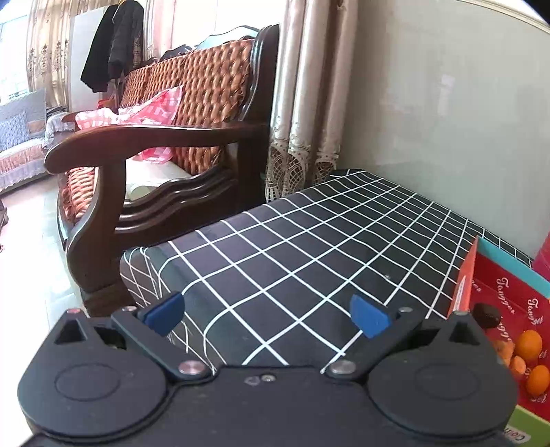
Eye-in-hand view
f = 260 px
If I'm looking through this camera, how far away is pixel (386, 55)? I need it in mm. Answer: Its depth is about 465 millimeters.
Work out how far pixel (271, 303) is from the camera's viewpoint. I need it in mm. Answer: Approximately 222 millimeters.
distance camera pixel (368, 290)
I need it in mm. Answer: It's 245 millimeters away.
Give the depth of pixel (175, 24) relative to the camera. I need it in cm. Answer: The camera is 119.6 centimeters from pixel (175, 24).
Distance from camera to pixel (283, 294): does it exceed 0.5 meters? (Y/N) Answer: N
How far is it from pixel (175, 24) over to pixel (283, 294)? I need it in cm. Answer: About 186.1 centimeters apart.
